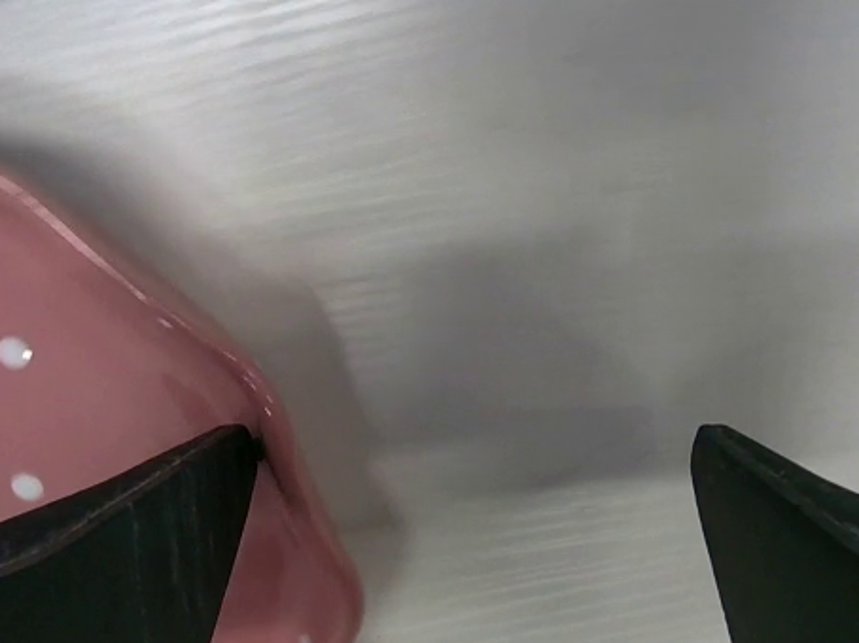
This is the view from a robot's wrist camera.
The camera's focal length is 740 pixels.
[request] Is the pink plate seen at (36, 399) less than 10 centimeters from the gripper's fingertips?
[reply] Yes.
